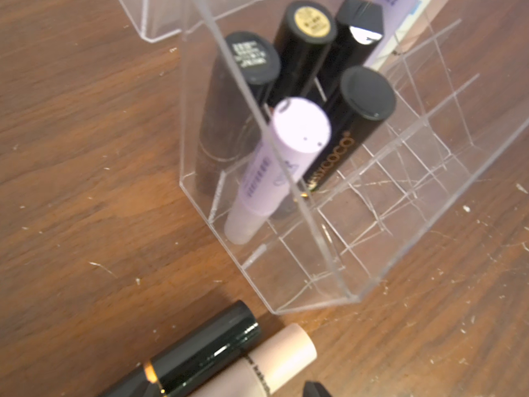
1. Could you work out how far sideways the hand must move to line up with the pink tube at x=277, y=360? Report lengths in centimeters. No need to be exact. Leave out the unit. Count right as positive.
2
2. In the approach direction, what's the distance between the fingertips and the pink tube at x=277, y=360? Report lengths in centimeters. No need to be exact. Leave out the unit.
2
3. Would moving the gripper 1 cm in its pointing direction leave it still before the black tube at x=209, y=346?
Yes.
